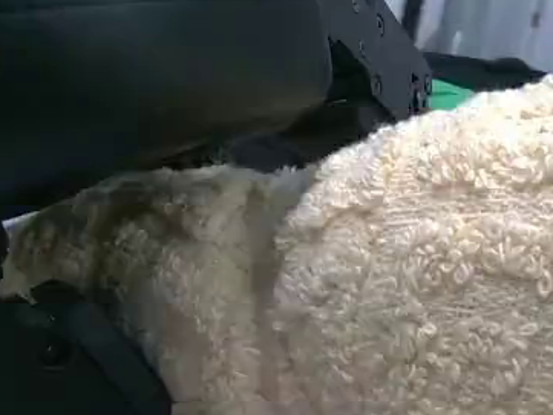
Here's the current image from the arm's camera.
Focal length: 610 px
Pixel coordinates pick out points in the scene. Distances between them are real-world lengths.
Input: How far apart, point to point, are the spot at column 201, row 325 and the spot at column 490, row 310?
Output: Around 1.7 inches, point to point.
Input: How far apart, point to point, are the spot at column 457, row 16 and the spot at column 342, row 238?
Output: Around 68.3 inches, point to point.
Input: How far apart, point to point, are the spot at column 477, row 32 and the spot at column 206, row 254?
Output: Around 70.6 inches, point to point.
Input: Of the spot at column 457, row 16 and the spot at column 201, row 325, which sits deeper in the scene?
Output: The spot at column 457, row 16 is further away.
